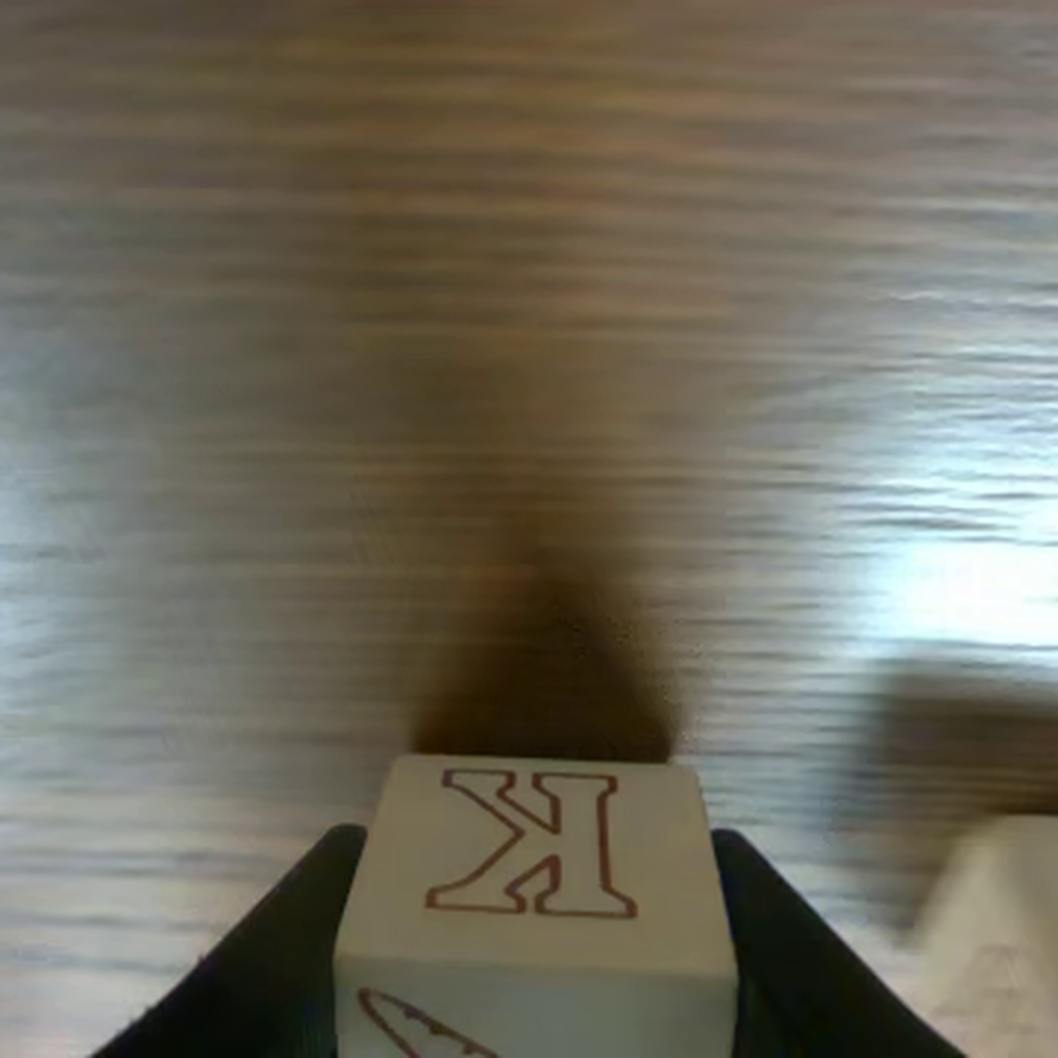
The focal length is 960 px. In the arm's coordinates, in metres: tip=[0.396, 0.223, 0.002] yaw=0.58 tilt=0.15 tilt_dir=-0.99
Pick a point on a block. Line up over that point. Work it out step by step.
Block: at (533, 941)
Spot straight below the gripper: (528, 802)
Gap right in the image ≈ 0.000 m
Gap up in the image ≈ 0.015 m, after correcting for the viewing angle (in raw pixels, the point is below the landing spot)
Image right, in the arm's axes = (cos(yaw), sin(yaw)) = (cos(0.58), sin(0.58)) = (0.836, 0.548)
Image up, in the arm's axes = (-sin(yaw), cos(yaw)) = (-0.548, 0.836)
Move = gap right · image right + gap up · image up = 0.000 · (0.836, 0.548) + 0.015 · (-0.548, 0.836) = (-0.008, 0.013) m
New position = tip + move = (0.396, 0.223) + (-0.008, 0.013) = (0.388, 0.236) m
Distance to move = √((-0.008)² + 0.013²) = 0.015 m
Lined up before the move (within 0.02 m)? 0.015 < 0.02, so yes
